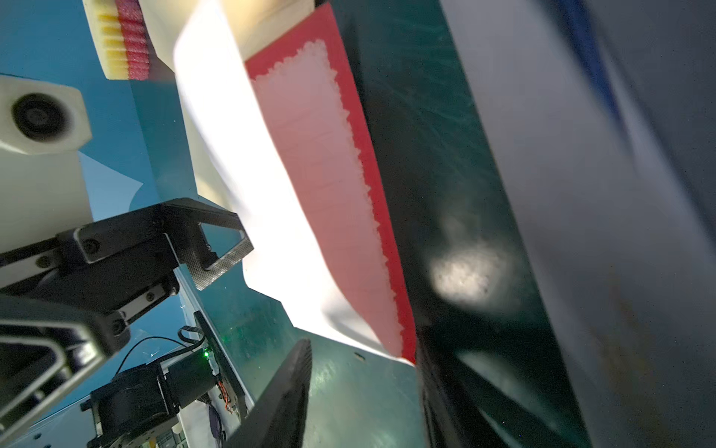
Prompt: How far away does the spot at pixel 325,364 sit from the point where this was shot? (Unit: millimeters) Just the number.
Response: 157

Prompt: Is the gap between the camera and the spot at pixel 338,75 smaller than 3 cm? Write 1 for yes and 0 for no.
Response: 0

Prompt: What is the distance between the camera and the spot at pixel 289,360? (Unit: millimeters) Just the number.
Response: 84

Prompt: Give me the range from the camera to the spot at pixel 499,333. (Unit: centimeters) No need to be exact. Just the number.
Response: 7

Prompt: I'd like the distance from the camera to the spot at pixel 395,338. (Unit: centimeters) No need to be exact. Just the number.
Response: 9

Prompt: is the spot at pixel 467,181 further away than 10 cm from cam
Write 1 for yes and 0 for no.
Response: 0

